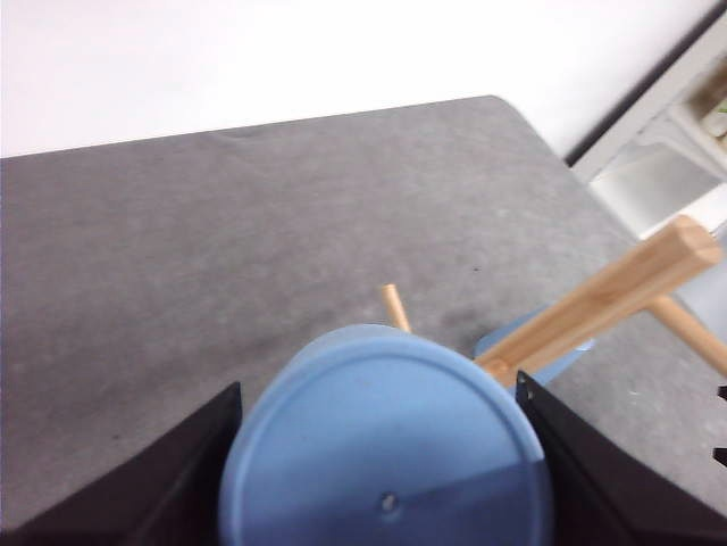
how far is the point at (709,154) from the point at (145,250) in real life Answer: 146.6cm
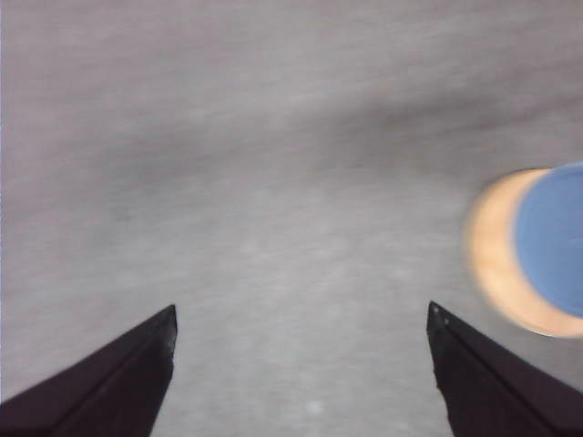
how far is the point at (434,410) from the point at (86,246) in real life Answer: 36.0cm
